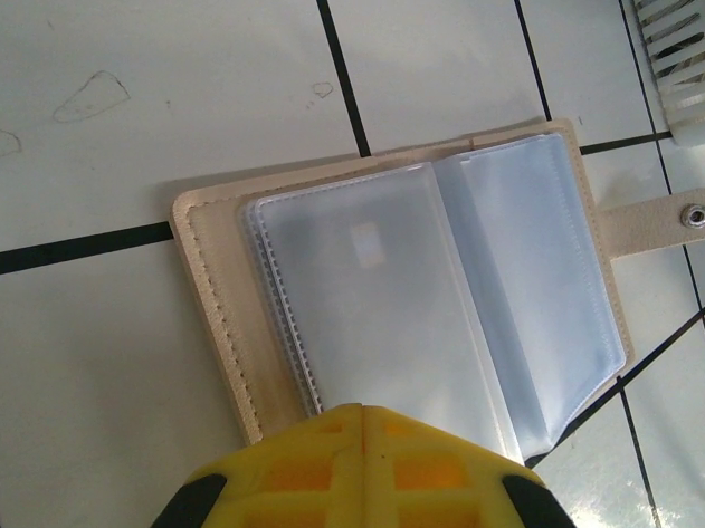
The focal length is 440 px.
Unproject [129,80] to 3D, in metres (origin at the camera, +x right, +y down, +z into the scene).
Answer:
(-0.048, -0.039, 0.094)

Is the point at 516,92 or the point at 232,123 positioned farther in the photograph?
the point at 516,92

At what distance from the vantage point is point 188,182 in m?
0.097

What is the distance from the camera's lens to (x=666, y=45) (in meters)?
0.234

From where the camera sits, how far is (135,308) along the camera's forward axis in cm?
8.8

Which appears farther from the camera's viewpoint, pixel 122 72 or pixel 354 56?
pixel 354 56

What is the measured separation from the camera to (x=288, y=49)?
11.7 cm

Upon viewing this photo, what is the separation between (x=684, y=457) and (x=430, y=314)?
17.9 cm

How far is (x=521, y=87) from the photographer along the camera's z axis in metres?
0.174

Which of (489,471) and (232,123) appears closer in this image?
(489,471)

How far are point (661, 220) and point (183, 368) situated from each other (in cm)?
19.3

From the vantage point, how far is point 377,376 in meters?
0.109

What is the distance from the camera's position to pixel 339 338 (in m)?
0.105

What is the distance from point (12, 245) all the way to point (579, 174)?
0.182 metres

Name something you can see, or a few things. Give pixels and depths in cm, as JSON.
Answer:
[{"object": "card holder", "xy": [209, 322], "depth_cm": 9.4}, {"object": "white tiled table", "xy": [131, 422], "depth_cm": 8.5}]

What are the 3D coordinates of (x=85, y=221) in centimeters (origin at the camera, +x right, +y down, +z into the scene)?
(-5.2, -0.8, 8.6)

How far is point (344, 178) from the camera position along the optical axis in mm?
120

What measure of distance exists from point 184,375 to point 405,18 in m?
0.126
